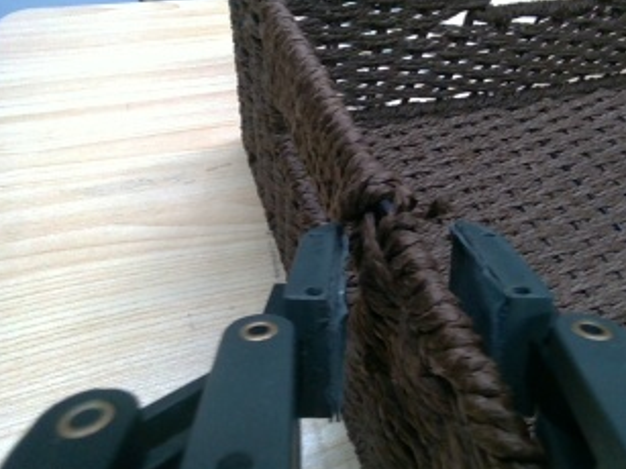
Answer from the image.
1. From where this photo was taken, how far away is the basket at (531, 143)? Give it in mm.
Around 262 millimeters
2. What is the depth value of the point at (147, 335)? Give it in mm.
Around 203 millimeters
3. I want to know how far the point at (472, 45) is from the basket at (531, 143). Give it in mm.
Around 70 millimeters
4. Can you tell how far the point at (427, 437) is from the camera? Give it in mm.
Around 84 millimeters
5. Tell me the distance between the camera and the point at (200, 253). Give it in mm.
Around 230 millimeters
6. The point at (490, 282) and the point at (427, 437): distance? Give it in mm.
Around 33 millimeters
